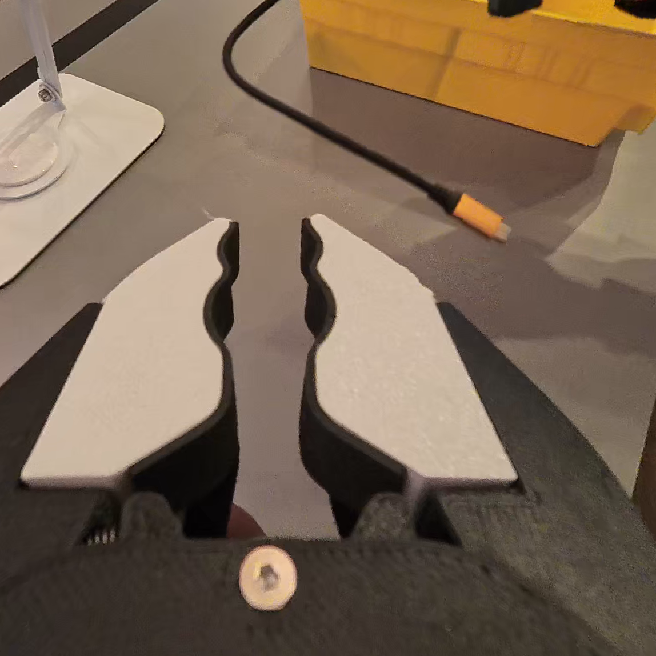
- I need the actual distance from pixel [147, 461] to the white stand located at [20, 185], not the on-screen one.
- roughly 15.4 inches
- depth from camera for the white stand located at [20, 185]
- roughly 13.6 inches
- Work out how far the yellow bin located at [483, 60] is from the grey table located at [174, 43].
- roughly 12.5 inches
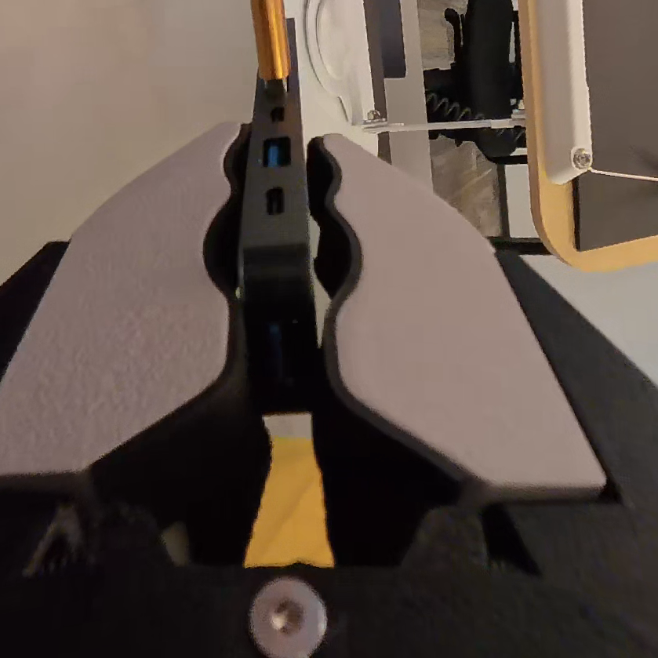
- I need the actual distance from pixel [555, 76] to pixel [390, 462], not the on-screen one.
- roughly 13.4 inches
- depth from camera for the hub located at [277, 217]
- roughly 3.7 inches
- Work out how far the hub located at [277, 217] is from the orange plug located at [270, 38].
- roughly 2.0 inches
